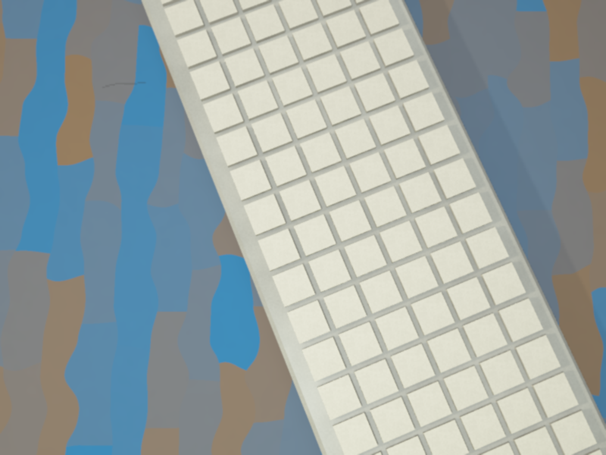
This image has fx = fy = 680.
Report the depth value at the spot at [417, 26]. In cm, please. Tell me briefly.
Maybe 37.3 centimetres.
Report the depth value at the spot at [90, 230]. In cm, please. Tell me briefly.
Maybe 35.1 centimetres.
Report the depth value at the spot at [531, 307]. In cm, please. Tell me briefly.
Maybe 32.8 centimetres.
Report the depth value at the spot at [363, 305]. In cm, please. Tell me briefly.
Maybe 33.1 centimetres.
Report the depth value at the spot at [40, 12]. In cm, please. Tell me briefly.
Maybe 37.4 centimetres.
